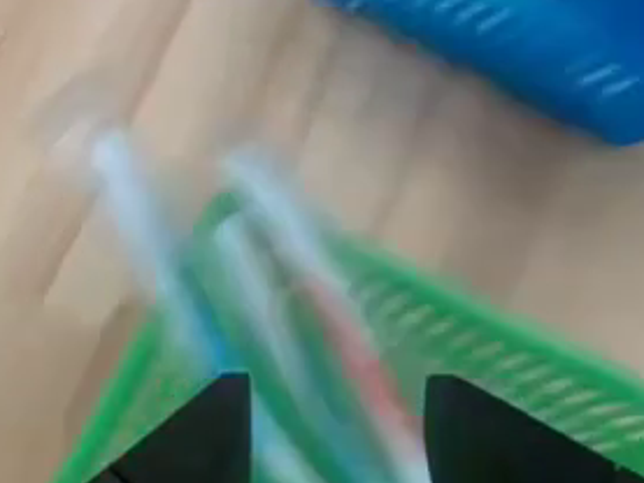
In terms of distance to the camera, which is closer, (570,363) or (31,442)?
(570,363)

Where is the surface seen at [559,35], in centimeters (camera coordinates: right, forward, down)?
(6.8, 22.5, -5.9)

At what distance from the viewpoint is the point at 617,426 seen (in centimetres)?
20.1

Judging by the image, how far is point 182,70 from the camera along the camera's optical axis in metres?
0.261

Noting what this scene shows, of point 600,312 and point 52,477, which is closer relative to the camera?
point 52,477

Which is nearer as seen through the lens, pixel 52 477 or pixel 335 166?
pixel 52 477

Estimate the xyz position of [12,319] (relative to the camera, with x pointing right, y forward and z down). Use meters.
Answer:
(-0.098, 0.231, 0.025)

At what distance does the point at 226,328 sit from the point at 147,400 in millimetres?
26

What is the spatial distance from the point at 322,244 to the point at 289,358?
0.094 feet

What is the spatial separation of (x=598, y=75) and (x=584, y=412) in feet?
0.332

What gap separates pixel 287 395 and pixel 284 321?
0.74 inches

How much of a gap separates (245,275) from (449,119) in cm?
11.6

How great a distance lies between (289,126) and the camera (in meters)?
0.260

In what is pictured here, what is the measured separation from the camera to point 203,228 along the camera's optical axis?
0.185 m

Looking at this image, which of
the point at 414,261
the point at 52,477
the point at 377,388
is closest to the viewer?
the point at 377,388

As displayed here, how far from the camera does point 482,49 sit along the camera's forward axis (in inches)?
9.96

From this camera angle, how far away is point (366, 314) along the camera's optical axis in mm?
181

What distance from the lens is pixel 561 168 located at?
0.266m

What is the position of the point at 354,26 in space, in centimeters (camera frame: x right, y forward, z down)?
(1.1, 27.3, -7.6)

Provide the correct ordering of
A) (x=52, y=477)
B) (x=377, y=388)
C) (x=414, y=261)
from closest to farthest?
(x=377, y=388), (x=52, y=477), (x=414, y=261)

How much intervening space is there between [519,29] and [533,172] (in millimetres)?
54

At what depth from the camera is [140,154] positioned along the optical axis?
9.89 inches

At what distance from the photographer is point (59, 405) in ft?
0.740
